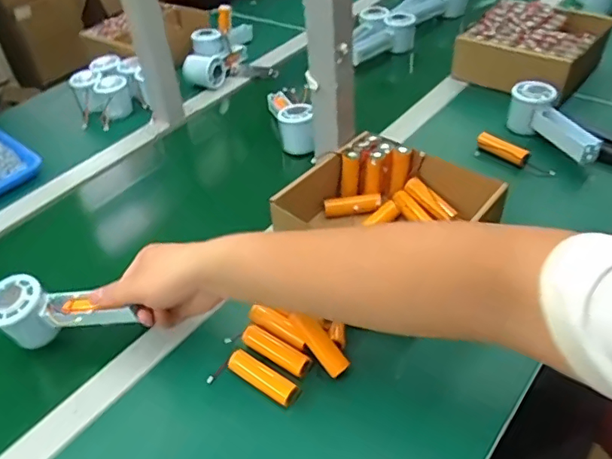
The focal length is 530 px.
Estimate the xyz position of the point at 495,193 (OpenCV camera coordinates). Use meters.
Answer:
(0.206, -0.040, 0.595)

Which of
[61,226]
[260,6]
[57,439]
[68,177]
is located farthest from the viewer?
[260,6]

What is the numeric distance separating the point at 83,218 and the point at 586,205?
87.2cm

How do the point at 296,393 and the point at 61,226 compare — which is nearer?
the point at 296,393

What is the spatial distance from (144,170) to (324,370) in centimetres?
65.8

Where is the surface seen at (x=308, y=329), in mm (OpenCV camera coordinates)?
(2, 98, 518)

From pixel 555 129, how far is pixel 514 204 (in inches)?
4.46

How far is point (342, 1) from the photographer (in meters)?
0.56

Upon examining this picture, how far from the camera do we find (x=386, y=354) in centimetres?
51.1

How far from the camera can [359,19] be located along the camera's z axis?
108.1cm

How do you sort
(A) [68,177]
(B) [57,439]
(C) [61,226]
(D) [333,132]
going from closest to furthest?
1. (B) [57,439]
2. (D) [333,132]
3. (A) [68,177]
4. (C) [61,226]

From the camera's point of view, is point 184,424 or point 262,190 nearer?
point 184,424

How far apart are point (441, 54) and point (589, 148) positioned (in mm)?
602

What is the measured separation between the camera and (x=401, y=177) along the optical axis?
2.239ft

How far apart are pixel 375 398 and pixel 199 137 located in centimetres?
66.5

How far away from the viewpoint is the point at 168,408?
0.51 meters

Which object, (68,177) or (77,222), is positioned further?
(77,222)

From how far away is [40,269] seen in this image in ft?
3.39

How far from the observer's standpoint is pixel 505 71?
2.946 ft

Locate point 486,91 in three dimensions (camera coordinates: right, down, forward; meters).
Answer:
(0.300, -0.231, 0.910)

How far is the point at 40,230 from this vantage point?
39.86 inches

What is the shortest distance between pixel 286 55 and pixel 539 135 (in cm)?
46.0

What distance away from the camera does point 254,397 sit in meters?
0.52
